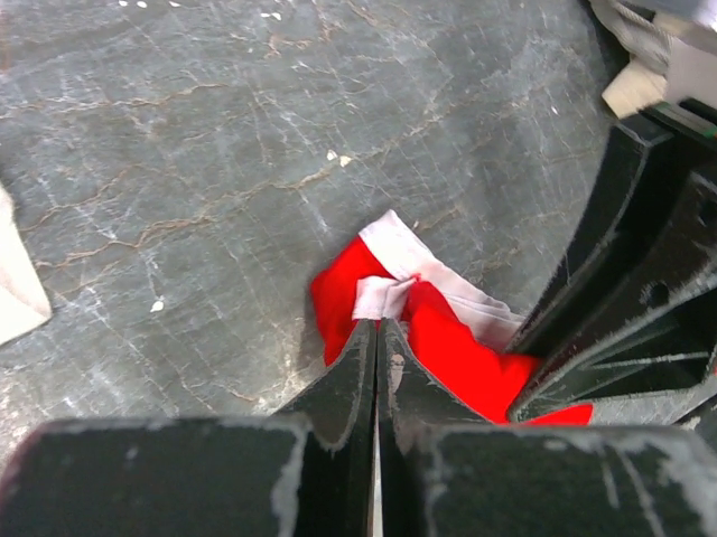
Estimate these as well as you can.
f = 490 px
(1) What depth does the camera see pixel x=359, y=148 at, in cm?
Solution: ~24.8 cm
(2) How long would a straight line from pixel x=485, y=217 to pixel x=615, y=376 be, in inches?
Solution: ~4.5 in
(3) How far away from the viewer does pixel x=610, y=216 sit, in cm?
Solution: ~17.4 cm
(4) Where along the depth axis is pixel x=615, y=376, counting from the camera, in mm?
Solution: ~195 mm
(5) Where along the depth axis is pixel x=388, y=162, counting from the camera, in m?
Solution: ~0.254 m
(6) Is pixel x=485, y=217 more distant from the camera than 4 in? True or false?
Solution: true
